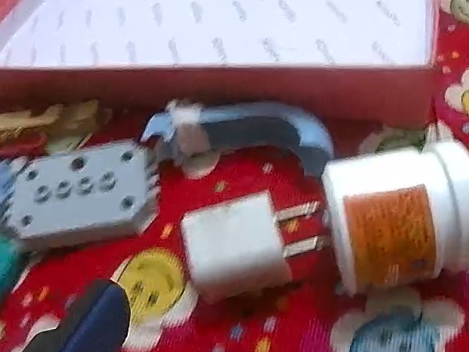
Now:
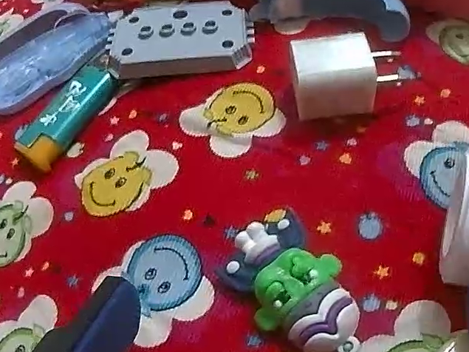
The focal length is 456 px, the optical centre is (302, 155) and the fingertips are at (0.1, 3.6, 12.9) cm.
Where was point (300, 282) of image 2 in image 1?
out of view
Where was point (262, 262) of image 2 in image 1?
out of view
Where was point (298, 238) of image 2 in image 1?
out of view
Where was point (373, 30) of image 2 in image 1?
[290, 166]
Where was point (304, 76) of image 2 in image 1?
[200, 267]
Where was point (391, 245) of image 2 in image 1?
out of view
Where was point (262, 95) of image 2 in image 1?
[170, 265]
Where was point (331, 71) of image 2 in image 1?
[229, 257]
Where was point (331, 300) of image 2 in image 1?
out of view
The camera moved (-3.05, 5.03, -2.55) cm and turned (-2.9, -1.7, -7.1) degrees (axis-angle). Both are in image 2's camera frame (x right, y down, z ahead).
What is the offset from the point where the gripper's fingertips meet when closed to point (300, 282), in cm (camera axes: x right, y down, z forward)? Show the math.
Match in image 1: out of view, so can't triangulate
Depth by eye ≈ 12.2 cm
Right of the camera = (x − centre x) × depth / focal length = (300 − 302) × 12.2 / 456 = -0.1 cm
Down from the camera = (y − centre y) × depth / focal length = (282 − 155) × 12.2 / 456 = 3.4 cm
From the fingertips = (right, down, depth) − fingertips = (-0.1, 3.4, 12.2) − (0.1, 3.6, 12.9) = (-0.2, -0.2, -0.7) cm
Would the fingertips close on that exact spot? yes
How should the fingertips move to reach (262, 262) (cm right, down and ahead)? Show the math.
Match in image 1: out of view, so can't triangulate
Depth by eye ≈ 13.1 cm
Right of the camera = (x − centre x) × depth / focal length = (262 − 302) × 13.1 / 456 = -1.1 cm
Down from the camera = (y − centre y) × depth / focal length = (262 − 155) × 13.1 / 456 = 3.1 cm
From the fingertips = (right, down, depth) − fingertips = (-1.1, 3.1, 13.1) − (0.1, 3.6, 12.9) = (-1.2, -0.5, 0.2) cm
Would the fingertips close on that exact spot? yes
